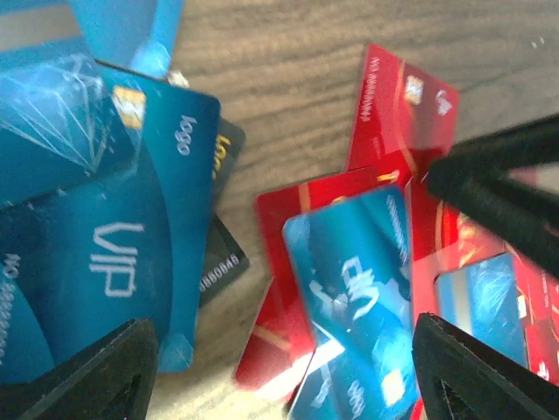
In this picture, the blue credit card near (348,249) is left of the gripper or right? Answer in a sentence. It's right for the blue credit card near (348,249).
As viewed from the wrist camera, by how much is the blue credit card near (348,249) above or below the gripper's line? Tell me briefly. A correction of 5 mm up.
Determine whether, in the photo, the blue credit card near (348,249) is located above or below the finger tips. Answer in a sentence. The blue credit card near (348,249) appears above the finger tips in the photo.
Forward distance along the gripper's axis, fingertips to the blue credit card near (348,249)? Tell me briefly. 39 mm or so.
